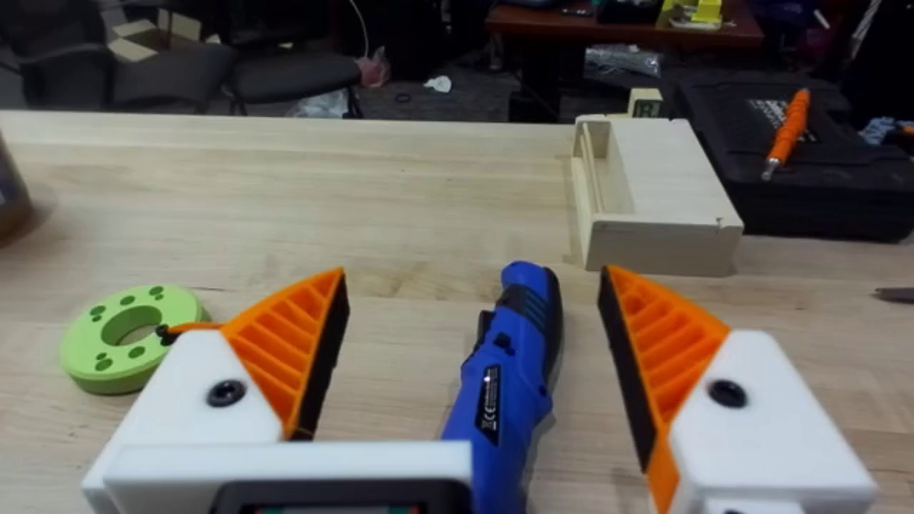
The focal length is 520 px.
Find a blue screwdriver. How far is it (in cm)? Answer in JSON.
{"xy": [503, 373], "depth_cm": 29.9}
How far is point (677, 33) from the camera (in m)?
1.252
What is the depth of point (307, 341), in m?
0.146
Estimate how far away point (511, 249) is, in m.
0.452
